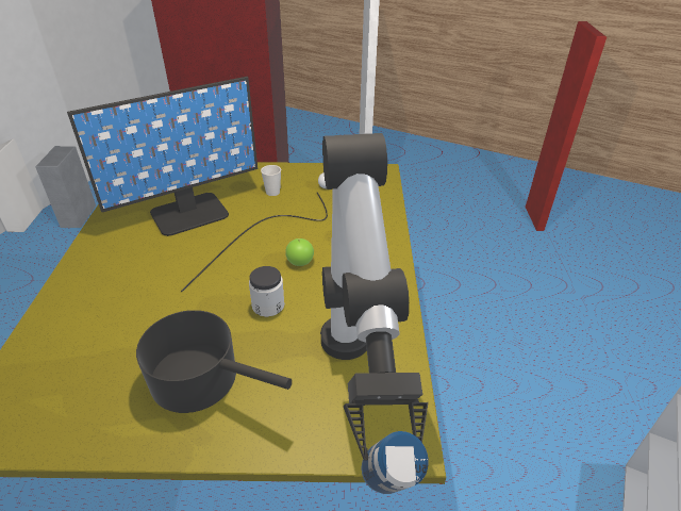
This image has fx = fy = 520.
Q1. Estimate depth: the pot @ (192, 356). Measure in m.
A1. 1.23 meters.

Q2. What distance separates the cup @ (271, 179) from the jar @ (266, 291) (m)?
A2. 0.57 meters.

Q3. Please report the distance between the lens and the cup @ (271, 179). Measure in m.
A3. 1.73 meters.

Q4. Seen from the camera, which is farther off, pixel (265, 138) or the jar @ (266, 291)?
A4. Pixel (265, 138).

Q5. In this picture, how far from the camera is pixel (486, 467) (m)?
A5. 1.95 meters.

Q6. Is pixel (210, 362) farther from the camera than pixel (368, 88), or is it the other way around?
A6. Pixel (368, 88).

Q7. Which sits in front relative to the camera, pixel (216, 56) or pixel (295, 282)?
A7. Pixel (295, 282).

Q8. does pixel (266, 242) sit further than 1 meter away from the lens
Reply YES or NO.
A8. YES.

